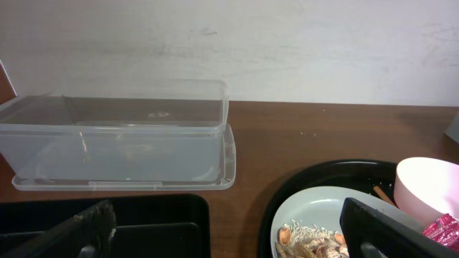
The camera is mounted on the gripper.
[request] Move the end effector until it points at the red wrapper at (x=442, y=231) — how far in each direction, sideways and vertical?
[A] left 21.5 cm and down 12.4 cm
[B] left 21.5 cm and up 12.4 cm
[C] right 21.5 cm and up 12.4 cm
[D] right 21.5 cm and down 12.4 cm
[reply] [D]
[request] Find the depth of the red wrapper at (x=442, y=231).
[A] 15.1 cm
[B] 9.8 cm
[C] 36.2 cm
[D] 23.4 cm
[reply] [D]
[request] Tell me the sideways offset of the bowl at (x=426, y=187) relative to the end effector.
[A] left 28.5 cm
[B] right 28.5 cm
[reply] [B]
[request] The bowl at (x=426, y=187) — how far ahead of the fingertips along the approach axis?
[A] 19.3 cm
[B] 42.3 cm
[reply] [A]
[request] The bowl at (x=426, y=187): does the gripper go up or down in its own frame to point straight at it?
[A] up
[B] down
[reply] [B]
